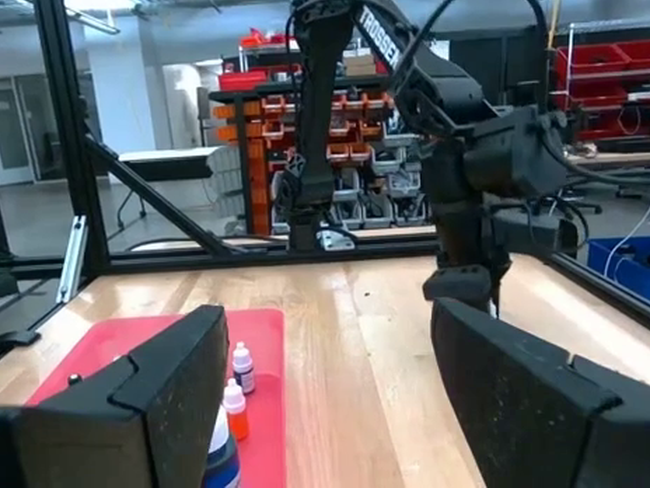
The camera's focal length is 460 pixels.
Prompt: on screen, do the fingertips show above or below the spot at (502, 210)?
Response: below

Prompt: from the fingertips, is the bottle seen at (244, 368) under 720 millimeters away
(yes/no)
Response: yes

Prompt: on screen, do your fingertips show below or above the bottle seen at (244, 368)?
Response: above

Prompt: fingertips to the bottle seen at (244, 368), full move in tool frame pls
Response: 51 millimeters left / 207 millimeters down / 257 millimeters forward

